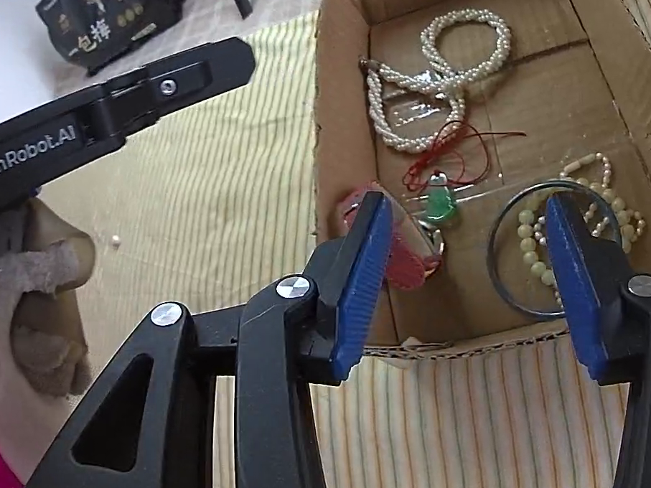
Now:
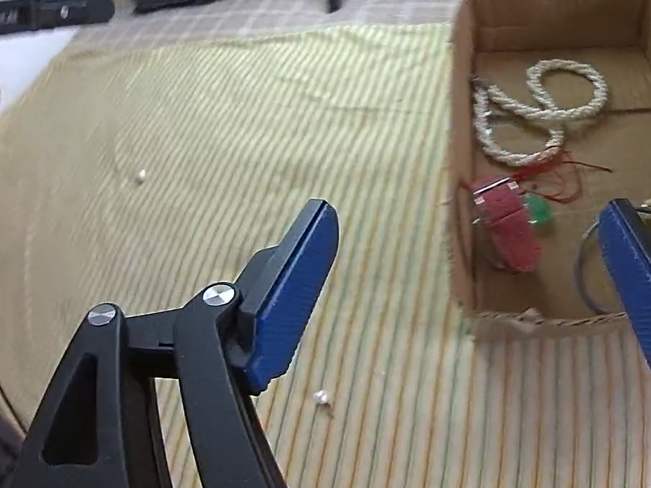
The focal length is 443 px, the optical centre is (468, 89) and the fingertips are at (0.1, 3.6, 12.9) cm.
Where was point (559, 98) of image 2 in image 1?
[458, 58]
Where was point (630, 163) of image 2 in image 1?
[546, 119]
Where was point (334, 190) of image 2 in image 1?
[258, 217]
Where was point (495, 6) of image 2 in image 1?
out of view
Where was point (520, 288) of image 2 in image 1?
[433, 293]
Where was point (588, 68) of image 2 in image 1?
[487, 14]
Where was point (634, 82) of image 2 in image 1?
[543, 16]
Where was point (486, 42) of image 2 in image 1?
[376, 13]
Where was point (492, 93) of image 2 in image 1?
[383, 73]
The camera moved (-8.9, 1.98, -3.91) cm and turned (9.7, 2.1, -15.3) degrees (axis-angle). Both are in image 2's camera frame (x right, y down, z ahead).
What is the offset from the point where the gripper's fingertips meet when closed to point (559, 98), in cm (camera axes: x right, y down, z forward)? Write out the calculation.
Same point in image 1: (458, 58)
Lens distortion: small
Corrected for the turn = (458, 58) rotated by (-9.7, -2.1, 15.3) degrees = (440, 129)
Disparity in x = 440 - 559 = -119 px
Pixels from centre = 440 - 468 = -28 px
Depth = (focal length × move right - pixels from centre × move ahead) / disparity = (443 × (-8.9) - (-28) × (-3.91)) / (-119) = (-3942.7 - 109.48) / (-119) = -4052.18 / (-119) = 34.1 cm
Right of the camera = (x - centre x) × depth / focal length = (559 - 468) × 34.1 / 443 = 7.0 cm
Down from the camera = (y - centre y) × depth / focal length = (98 - 89) × 34.1 / 443 = 0.7 cm
From the fingertips = (right, down, depth) - fingertips = (7.0, 0.7, 34.1) - (0.1, 3.6, 12.9) = (6.9, -2.9, 21.2) cm
If I closed now, would that point be between the fingertips? no
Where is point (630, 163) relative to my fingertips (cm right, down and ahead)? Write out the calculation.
Same point in image 1: (546, 119)
Lens distortion: too large to triangulate
Depth by eye ≈ 29.5 cm
Right of the camera ≈ 11.4 cm
Down from the camera ≈ 5.2 cm
From the fingertips = (right, down, depth) - fingertips = (11.4, 5.2, 29.5) - (0.1, 3.6, 12.9) = (11.3, 1.6, 16.6) cm
If I closed now, would that point be between the fingertips? no
